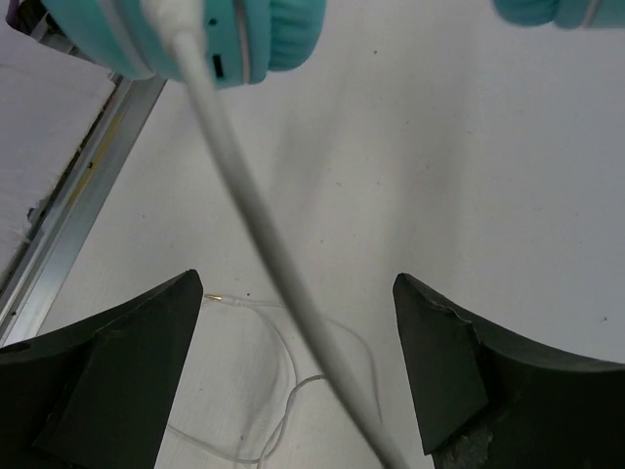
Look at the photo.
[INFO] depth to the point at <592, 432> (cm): 5
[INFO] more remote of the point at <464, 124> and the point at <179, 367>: point at <464, 124>
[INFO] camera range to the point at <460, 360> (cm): 9
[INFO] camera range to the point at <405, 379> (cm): 35
